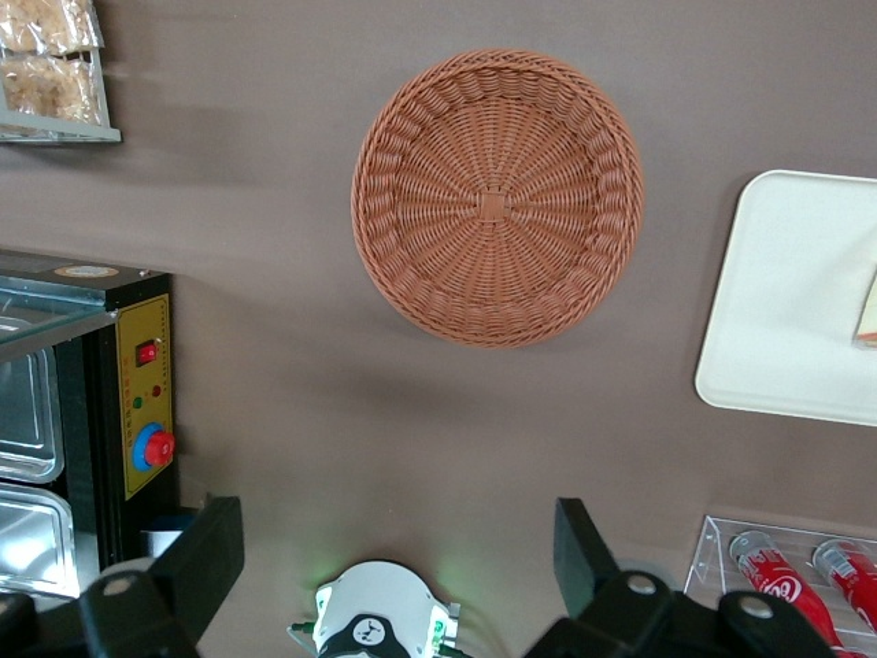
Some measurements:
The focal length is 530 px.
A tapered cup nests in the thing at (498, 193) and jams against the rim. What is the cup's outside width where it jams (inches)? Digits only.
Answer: 10.8
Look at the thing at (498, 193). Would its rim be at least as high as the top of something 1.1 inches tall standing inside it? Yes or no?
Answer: yes
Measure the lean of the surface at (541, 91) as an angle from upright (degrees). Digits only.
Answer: 29
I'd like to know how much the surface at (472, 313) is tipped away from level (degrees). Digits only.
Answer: 47
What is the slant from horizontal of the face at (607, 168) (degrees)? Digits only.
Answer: 60
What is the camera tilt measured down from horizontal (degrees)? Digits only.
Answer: 74
